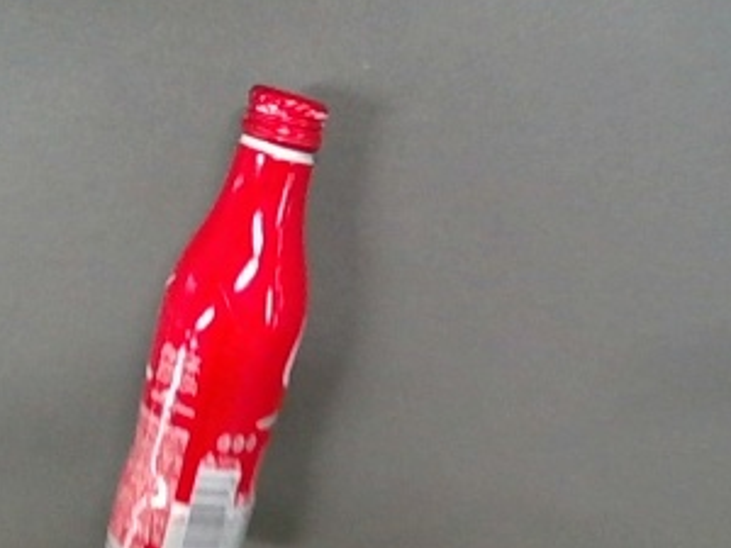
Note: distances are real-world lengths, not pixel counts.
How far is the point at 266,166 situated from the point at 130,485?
128 mm

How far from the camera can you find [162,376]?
0.335 meters

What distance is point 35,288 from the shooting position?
370 millimetres

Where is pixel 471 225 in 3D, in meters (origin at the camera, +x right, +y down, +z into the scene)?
(0.041, -0.018, 0.363)

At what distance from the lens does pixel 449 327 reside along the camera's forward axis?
14.57 inches

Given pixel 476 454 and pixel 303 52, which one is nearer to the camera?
pixel 303 52

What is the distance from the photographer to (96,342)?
373mm

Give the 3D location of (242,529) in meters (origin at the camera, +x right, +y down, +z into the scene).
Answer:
(-0.047, 0.098, 0.351)

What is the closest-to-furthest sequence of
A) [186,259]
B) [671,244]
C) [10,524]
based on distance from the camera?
[186,259] → [671,244] → [10,524]

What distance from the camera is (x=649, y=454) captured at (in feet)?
1.232

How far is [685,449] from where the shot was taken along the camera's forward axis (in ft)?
1.228

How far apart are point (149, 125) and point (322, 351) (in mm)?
109

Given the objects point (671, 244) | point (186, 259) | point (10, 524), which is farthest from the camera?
point (10, 524)

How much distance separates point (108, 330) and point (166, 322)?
0.047 meters

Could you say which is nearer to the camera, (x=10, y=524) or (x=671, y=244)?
(x=671, y=244)

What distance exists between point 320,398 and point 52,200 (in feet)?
0.423

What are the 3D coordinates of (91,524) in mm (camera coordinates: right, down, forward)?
(-115, 105, 385)

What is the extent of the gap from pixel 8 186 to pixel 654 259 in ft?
0.817

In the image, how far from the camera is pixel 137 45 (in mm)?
355

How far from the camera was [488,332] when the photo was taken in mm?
370

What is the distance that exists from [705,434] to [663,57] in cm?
14.8

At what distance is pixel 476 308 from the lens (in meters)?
0.368

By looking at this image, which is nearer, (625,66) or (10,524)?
(625,66)
